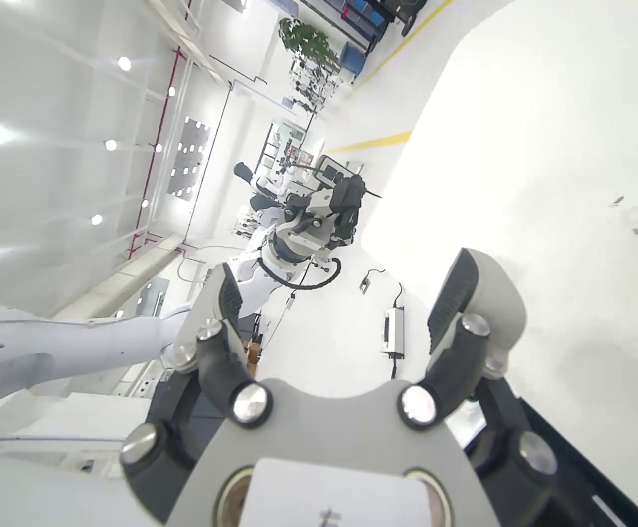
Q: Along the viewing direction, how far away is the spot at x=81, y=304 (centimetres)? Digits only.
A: 466
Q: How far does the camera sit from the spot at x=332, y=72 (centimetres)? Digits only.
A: 474
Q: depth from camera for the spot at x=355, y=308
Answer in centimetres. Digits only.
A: 190
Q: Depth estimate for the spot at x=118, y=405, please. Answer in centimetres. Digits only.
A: 425
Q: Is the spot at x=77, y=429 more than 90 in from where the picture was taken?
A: Yes.
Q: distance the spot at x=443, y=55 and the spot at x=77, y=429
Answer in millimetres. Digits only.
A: 7585
